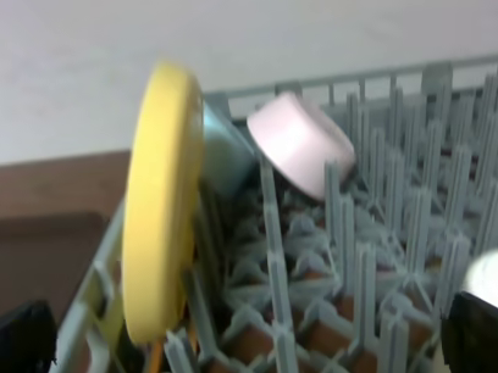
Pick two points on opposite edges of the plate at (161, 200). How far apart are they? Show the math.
Physical size ≈ 15.3 cm
Edge pixels: (148, 342), (174, 64)
Size in pixels = √((174 − 148)² + (342 − 64)²) = 279 px
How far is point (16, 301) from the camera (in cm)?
36.6
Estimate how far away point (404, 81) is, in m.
0.520
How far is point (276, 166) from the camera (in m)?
0.363
